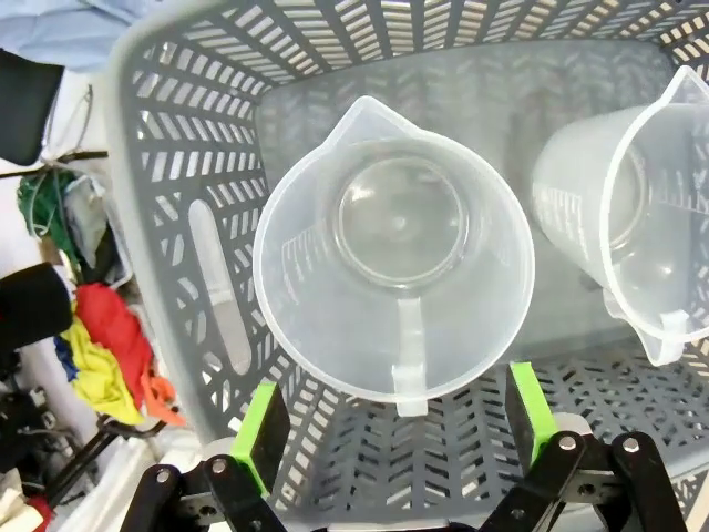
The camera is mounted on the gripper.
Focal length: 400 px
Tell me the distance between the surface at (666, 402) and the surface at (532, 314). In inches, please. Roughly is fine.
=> Roughly 4 in in a straight line.
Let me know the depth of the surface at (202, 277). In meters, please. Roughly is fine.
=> That's 0.17 m.
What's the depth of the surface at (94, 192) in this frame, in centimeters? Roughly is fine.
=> 109 cm, roughly.
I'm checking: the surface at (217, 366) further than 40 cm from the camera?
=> no
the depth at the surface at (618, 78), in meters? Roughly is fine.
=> Its depth is about 0.19 m.
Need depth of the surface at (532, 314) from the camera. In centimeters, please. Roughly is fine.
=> It's about 24 cm away.
